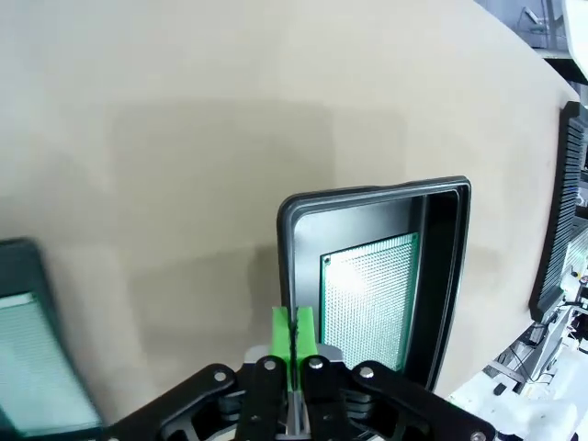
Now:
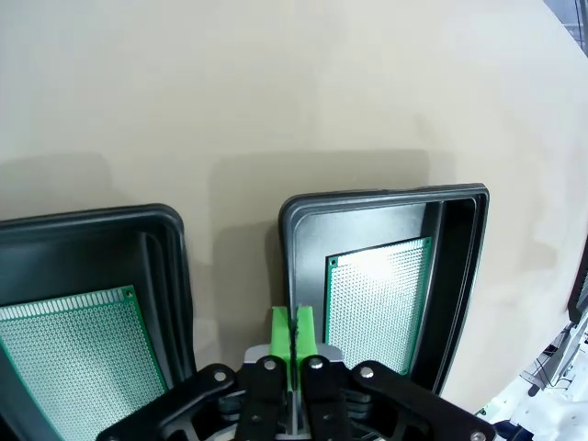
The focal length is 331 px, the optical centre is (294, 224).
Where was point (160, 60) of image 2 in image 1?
[36, 123]
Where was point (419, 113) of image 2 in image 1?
[279, 133]
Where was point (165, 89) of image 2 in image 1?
[41, 145]
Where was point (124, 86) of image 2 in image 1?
[14, 146]
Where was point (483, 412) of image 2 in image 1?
hidden
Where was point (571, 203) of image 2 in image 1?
[518, 203]
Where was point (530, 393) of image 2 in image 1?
[496, 392]
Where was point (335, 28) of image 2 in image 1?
[180, 68]
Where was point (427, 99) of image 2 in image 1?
[289, 118]
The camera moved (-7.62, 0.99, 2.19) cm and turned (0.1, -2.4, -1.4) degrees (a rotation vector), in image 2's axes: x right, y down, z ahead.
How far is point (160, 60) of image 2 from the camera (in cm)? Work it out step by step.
In image 1: (36, 123)
Lens distortion: too large to triangulate
Depth by eye ≈ 11.5 cm
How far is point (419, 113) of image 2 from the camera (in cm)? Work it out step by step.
In image 1: (279, 133)
Lens distortion: too large to triangulate
Depth by eye ≈ 18.5 cm
